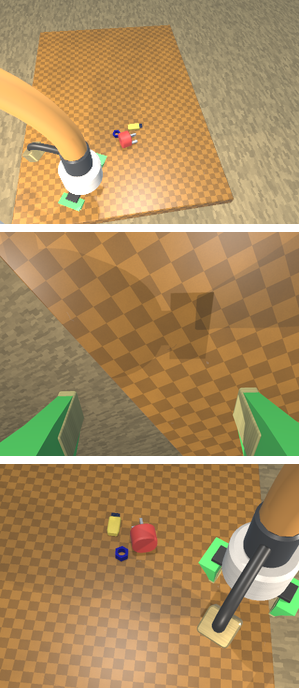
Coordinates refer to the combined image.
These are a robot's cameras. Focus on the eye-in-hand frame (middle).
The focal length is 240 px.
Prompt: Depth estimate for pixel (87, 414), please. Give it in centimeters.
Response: approx. 138.8 centimeters

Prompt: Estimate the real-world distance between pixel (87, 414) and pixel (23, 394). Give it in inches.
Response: approx. 14.4 inches

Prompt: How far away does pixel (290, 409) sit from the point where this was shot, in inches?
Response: approx. 8.3 inches

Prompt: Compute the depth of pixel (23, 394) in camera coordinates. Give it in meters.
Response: approx. 1.307 meters

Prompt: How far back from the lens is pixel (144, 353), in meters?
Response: approx. 0.178 meters

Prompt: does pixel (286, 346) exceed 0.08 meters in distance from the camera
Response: yes

